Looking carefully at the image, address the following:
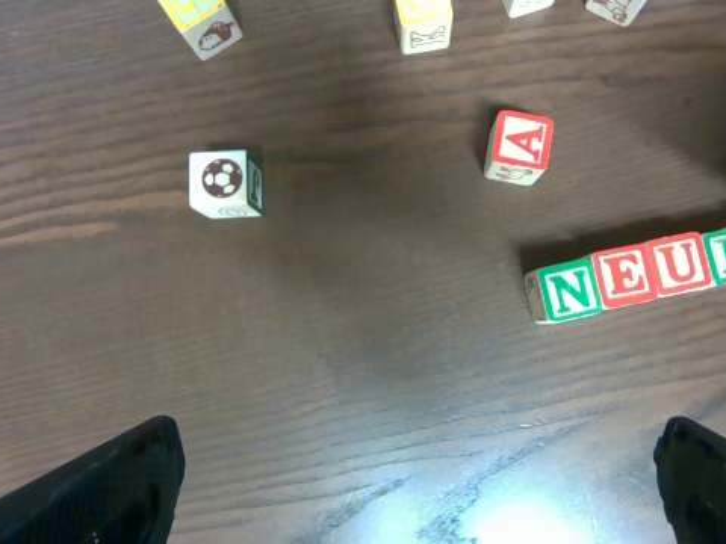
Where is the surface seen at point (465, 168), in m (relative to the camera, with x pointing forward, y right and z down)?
(0.284, 0.060, -0.061)

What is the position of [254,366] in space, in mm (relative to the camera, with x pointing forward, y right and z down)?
(282, -59, 53)

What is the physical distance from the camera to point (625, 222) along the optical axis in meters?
0.272

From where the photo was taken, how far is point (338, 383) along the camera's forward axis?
27.7 cm

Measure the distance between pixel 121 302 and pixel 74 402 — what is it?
6.0 centimetres

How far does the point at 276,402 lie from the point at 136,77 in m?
0.210

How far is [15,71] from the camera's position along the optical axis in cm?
31.6

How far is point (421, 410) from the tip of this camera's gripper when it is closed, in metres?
0.183

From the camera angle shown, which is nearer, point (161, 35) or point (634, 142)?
point (634, 142)

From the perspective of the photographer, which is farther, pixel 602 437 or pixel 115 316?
pixel 115 316

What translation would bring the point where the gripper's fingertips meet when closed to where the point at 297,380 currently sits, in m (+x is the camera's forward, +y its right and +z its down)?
(0.185, -0.045, 0.026)

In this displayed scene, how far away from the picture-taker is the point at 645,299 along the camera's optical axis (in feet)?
0.782

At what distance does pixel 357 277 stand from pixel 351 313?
0.021 m

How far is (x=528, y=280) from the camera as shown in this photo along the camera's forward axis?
0.263 metres

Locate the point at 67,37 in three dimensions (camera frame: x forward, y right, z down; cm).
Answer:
(31.6, -17.8, -14.3)

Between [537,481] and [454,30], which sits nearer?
[537,481]

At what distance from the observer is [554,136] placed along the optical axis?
0.281m

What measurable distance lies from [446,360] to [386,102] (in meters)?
0.156

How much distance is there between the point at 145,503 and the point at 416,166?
23.2 centimetres

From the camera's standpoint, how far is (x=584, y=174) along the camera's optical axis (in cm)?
27.7

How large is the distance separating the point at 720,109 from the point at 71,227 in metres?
0.391

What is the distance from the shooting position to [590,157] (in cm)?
27.8

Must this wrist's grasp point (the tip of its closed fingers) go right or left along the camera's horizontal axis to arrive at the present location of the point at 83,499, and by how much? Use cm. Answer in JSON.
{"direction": "left", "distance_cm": 5.1}

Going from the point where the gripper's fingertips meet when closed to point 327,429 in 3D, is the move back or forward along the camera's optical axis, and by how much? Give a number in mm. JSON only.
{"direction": "forward", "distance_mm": 180}

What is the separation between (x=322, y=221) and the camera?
0.946ft
